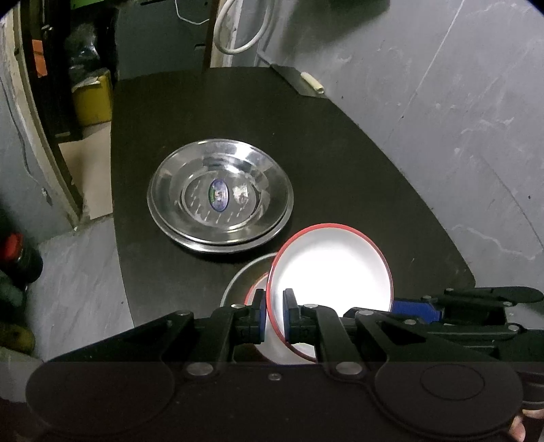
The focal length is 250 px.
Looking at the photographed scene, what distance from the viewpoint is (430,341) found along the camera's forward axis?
65 millimetres

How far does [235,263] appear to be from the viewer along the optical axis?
26.8cm

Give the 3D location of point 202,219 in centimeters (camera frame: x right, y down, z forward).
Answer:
(-8.1, -1.5, 27.2)

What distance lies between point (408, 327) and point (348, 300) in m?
0.089

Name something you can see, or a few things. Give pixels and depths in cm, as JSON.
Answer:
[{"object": "floor", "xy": [73, 277], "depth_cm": 85.6}, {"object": "yellow box", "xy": [94, 99], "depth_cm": 117.1}, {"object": "small cream roll", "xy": [313, 83], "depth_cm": 56.1}, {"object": "black table", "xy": [340, 153], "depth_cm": 42.9}]

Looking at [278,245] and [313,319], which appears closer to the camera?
[313,319]

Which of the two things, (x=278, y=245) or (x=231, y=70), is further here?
(x=231, y=70)

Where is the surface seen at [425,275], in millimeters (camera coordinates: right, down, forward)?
(216, 63, 320)

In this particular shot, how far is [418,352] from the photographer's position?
0.199ft

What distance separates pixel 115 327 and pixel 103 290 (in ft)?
0.568

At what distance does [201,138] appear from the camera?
0.367 metres

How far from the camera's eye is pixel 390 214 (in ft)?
1.222

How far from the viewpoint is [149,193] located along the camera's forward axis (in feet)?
0.820

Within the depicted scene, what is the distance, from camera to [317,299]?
0.163 meters

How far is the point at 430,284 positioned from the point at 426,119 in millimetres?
287

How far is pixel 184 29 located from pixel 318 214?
1.128 meters

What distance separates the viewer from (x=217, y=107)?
428 mm

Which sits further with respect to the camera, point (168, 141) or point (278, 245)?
point (168, 141)
